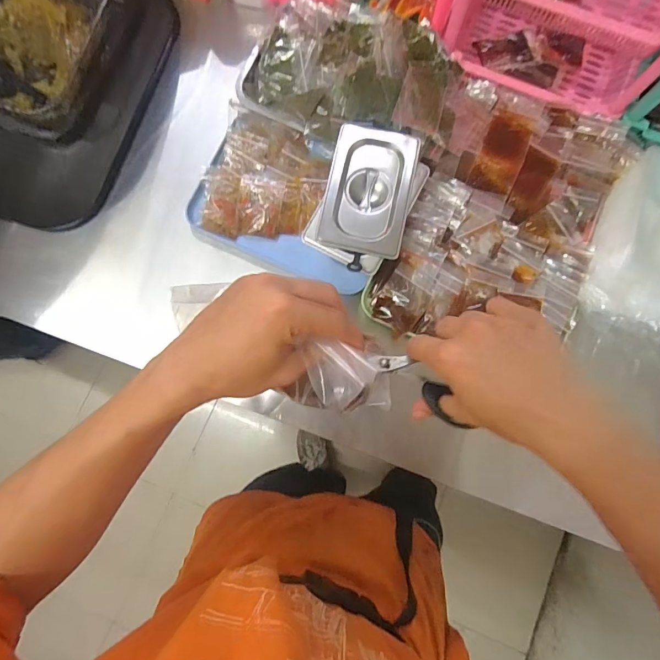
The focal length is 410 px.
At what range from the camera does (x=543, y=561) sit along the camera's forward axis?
1229 mm

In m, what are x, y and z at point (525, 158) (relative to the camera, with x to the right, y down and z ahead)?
(0.303, -0.267, 0.637)

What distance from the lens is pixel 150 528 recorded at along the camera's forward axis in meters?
1.239

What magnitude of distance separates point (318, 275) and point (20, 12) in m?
0.598

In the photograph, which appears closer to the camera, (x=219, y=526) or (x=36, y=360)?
(x=219, y=526)

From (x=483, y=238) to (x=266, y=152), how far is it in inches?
14.18

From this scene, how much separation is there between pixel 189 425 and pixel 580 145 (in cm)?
122.2

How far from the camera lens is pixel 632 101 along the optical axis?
0.598 meters

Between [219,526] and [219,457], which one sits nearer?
[219,526]

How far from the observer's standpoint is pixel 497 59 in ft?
2.231

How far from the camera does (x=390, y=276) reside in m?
0.614

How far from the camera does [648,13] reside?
1.827 feet

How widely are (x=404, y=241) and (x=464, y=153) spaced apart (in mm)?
169

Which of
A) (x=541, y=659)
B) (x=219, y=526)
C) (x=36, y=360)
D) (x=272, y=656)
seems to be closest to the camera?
(x=272, y=656)

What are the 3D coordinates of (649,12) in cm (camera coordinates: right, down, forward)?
(43.6, -43.3, 55.7)

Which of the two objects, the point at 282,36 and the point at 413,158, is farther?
the point at 282,36

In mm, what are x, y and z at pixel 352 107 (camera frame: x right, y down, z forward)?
(34, -333, 615)

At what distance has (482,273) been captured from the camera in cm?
61.1

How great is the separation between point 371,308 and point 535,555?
1103mm

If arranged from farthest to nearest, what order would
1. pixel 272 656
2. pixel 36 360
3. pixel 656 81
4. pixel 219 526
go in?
1. pixel 36 360
2. pixel 656 81
3. pixel 219 526
4. pixel 272 656

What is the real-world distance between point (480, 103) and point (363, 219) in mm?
304

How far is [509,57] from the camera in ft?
2.226

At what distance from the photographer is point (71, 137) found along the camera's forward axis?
659 millimetres
